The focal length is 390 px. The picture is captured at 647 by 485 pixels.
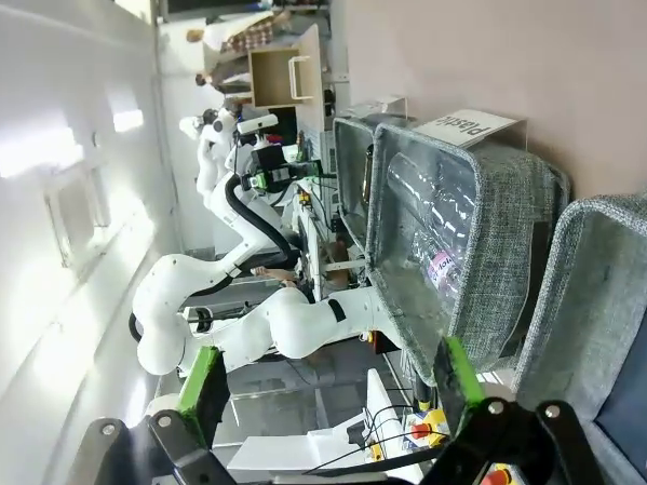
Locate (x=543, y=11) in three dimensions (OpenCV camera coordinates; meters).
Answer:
(0.190, -0.199, 0.259)

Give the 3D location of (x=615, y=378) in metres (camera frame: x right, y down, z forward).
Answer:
(0.223, 0.103, 0.228)

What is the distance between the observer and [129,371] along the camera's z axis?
10.251 feet

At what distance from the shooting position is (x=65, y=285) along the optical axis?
2.386m

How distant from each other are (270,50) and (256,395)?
332.9cm

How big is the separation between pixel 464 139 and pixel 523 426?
28.9cm

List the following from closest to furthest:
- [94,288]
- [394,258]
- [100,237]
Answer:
[394,258], [94,288], [100,237]

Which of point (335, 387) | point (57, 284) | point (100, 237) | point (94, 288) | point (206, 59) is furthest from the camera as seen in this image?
point (206, 59)

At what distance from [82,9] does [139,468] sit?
4373 mm

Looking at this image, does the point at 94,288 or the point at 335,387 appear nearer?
the point at 94,288

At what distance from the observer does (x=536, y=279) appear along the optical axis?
0.295m

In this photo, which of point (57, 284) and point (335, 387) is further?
point (335, 387)

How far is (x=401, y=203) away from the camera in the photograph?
0.578 meters

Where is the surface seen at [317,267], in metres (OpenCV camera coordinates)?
(-0.041, 0.157, 2.477)

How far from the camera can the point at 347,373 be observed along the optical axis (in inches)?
165.88

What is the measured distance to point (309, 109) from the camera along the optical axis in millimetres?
2346

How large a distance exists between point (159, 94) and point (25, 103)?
3.436m

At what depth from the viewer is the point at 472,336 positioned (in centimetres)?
31.1

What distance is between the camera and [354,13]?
772 mm

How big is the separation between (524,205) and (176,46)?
6.174 m

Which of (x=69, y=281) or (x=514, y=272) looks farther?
(x=69, y=281)

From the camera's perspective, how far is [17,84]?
1.962 m

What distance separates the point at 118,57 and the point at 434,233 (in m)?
4.680
